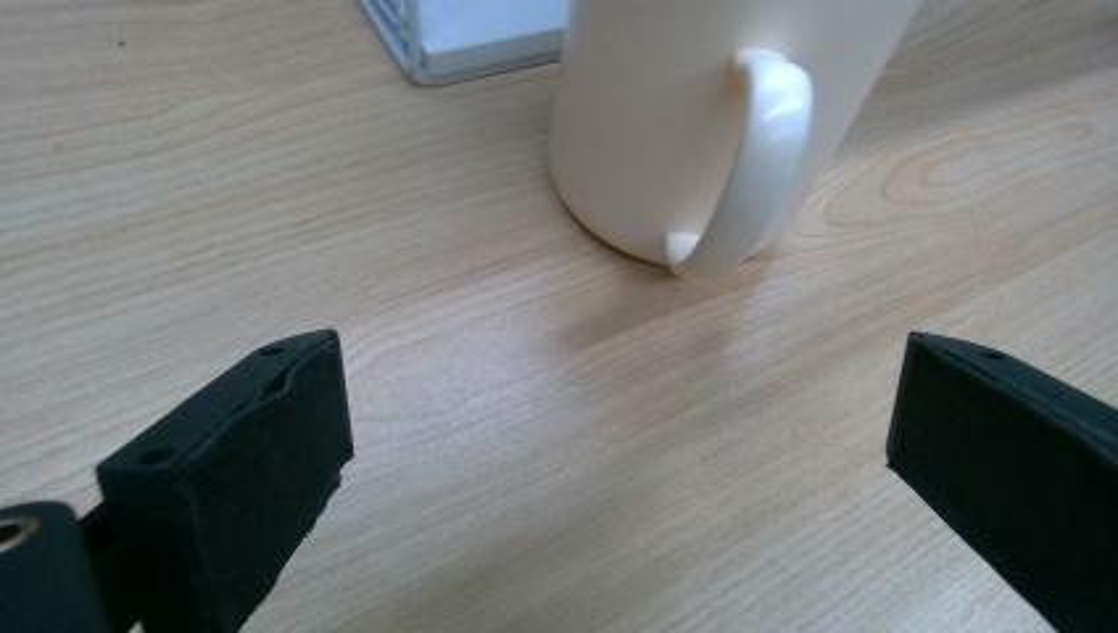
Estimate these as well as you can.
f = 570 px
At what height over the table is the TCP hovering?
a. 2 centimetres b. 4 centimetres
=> b.
